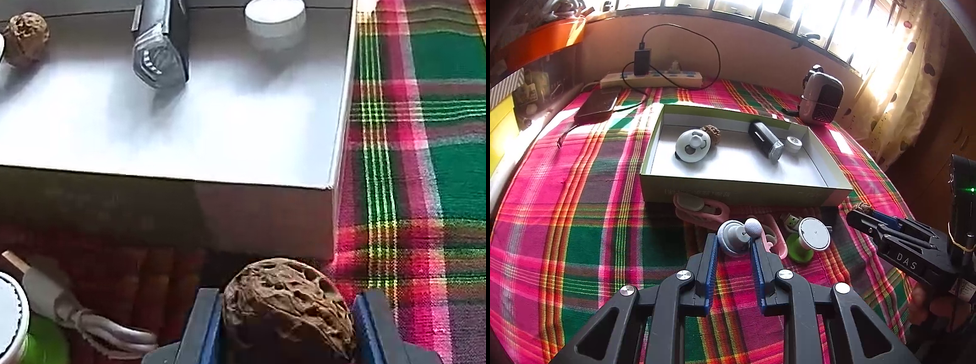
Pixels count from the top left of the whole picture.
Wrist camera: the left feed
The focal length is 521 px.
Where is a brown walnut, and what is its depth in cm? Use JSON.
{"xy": [285, 322], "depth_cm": 10.0}
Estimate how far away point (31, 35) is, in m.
0.233
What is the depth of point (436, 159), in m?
0.182
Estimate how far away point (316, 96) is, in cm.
20.9
